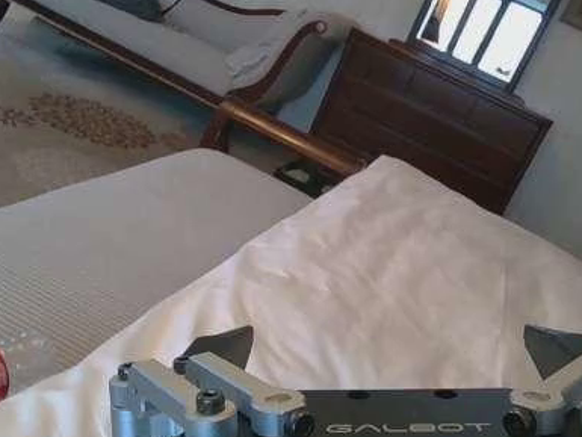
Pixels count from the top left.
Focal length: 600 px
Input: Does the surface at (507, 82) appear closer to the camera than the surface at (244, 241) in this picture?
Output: Nope.
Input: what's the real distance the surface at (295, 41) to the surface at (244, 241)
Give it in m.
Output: 1.87 m.
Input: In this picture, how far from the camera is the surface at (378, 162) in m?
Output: 1.69 m.
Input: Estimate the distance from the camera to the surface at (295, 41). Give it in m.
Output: 2.94 m.
